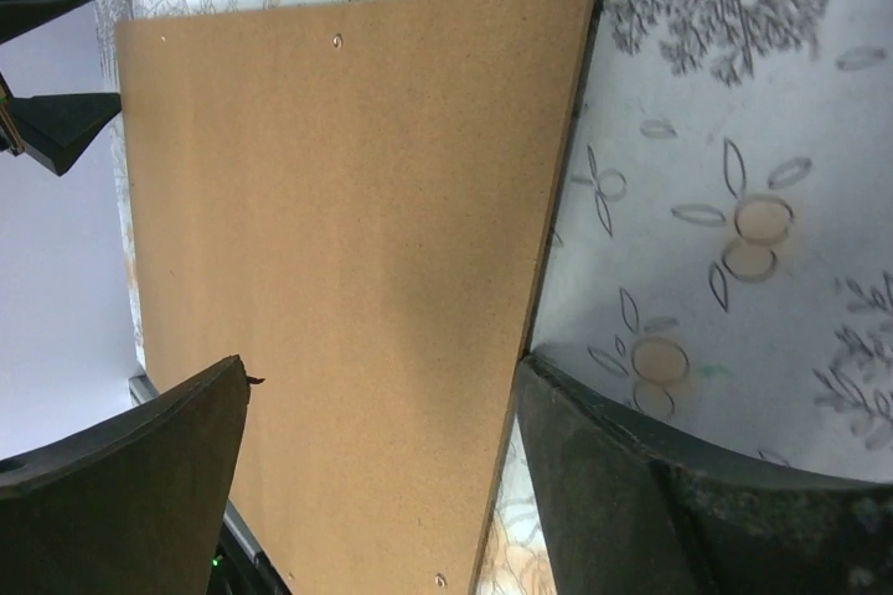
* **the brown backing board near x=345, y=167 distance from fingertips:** 8.6 centimeters
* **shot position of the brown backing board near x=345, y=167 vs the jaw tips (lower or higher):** higher
